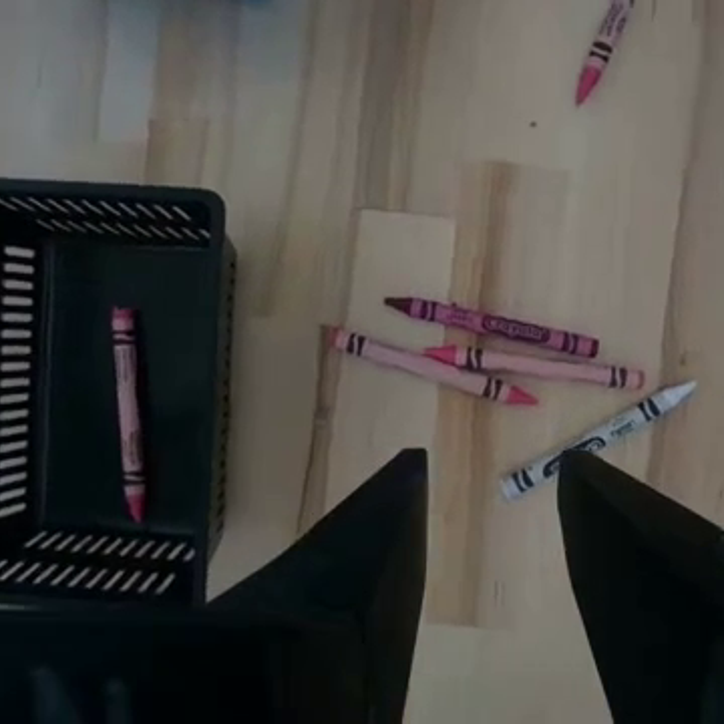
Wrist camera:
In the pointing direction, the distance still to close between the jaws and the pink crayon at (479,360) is 0.162 m.
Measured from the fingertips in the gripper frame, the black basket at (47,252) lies 0.185 m to the left, 0.007 m up and 0.184 m forward.
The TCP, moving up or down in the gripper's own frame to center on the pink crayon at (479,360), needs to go 0.035 m down.
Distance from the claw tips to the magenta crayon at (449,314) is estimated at 0.169 m.
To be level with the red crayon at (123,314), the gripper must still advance 0.170 m.
